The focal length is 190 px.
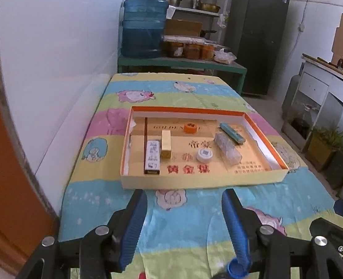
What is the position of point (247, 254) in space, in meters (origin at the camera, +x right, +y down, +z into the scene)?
(0.030, 0.047, 0.062)

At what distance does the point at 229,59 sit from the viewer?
1.12 m

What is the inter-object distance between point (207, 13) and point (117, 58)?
56.79 inches

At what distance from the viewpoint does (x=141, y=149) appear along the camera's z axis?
361mm

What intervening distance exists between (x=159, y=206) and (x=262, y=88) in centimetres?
243.9

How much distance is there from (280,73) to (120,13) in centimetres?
213.9

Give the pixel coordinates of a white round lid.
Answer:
(204, 155)

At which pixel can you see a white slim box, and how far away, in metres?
(152, 156), 0.334 metres

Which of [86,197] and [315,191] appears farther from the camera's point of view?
[315,191]

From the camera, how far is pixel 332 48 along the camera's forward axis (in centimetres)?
123.4

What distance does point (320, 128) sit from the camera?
1166mm

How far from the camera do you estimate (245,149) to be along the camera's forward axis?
395 mm

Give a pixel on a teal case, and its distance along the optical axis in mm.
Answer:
[232,133], 423 mm

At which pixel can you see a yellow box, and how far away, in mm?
(166,144), 353 mm

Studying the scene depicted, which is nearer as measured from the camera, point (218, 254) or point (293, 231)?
point (218, 254)

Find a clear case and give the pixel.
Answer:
[228,147]

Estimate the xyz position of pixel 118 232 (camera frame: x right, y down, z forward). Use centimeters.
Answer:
(-2.5, 4.2, 7.7)

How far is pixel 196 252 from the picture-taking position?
21.1 centimetres

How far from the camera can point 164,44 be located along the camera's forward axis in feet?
3.53

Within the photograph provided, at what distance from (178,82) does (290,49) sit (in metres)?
2.04

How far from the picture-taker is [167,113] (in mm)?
468

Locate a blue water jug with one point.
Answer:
[143,26]
